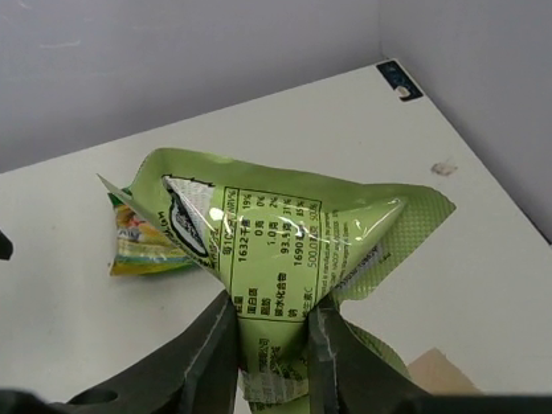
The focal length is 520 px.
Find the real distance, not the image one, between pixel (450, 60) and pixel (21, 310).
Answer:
61.8 cm.
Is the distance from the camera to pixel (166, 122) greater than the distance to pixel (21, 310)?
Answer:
Yes.
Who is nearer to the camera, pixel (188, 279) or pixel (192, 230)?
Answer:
Pixel (192, 230).
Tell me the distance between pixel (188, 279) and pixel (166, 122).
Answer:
35.3 cm.
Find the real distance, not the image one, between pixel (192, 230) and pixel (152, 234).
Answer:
50.1 cm.
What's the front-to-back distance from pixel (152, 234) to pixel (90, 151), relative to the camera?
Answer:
20.1 cm.
